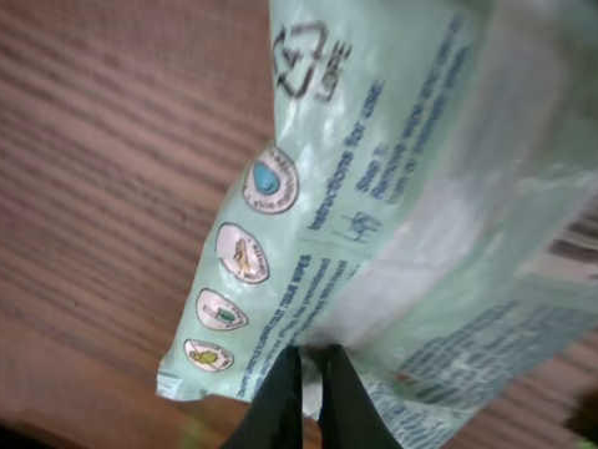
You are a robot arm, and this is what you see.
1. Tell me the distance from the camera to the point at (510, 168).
~2.9 inches
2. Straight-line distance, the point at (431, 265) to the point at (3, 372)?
~8.0 inches
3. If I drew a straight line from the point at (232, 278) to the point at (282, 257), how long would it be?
~0.6 inches
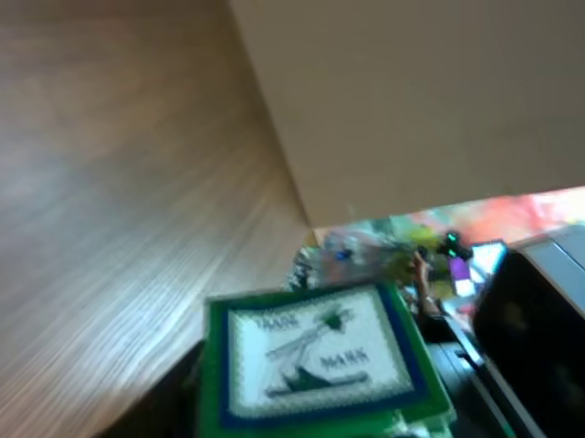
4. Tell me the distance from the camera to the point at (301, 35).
~29.5 inches
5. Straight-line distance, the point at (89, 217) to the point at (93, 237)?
~0.9 inches
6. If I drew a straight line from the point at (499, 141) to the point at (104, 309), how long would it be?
~28.4 inches
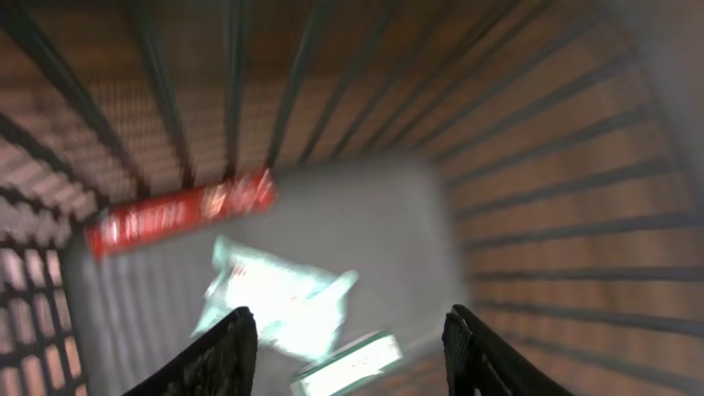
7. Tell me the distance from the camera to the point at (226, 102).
~8.6 inches
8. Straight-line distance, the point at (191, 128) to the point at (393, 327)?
~10.7 inches
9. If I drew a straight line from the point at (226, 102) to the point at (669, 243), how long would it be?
~11.9 inches
